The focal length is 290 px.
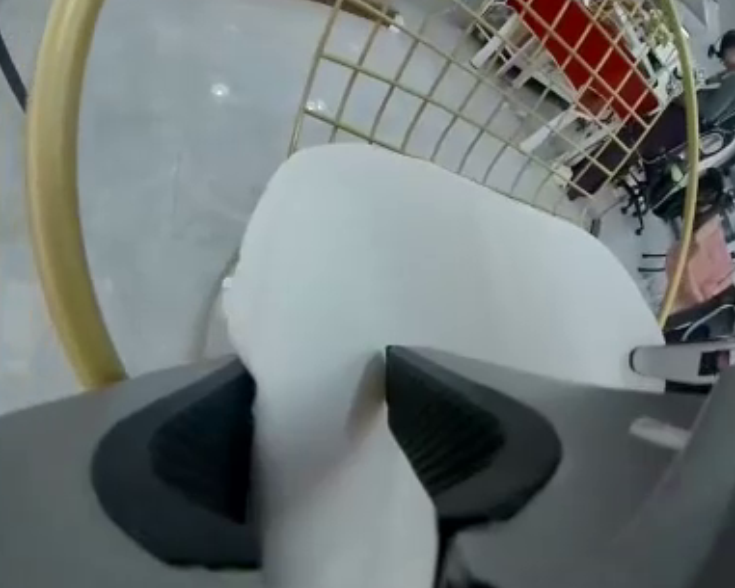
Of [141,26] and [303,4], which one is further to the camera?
[303,4]

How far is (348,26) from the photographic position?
969mm

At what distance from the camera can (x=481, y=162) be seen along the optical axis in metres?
1.162

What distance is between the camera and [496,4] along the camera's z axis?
4.946 ft

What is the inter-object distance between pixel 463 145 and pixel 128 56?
1.279m

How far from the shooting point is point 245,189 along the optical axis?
23.93 inches

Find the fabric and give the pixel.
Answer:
[332, 477]

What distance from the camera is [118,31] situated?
17.37 inches

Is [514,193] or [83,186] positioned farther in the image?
[514,193]

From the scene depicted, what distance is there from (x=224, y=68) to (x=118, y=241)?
0.607 m

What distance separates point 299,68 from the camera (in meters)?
0.771

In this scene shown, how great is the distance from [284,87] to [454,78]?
1080 millimetres

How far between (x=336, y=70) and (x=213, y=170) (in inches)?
26.28

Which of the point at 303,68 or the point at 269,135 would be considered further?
the point at 303,68

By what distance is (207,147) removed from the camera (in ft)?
1.866

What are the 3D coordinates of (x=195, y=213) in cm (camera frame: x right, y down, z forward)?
(-36.6, -16.0, 53.9)

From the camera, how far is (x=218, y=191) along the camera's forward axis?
572mm

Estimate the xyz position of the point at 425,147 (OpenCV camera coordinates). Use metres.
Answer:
(0.228, -0.524, 0.983)
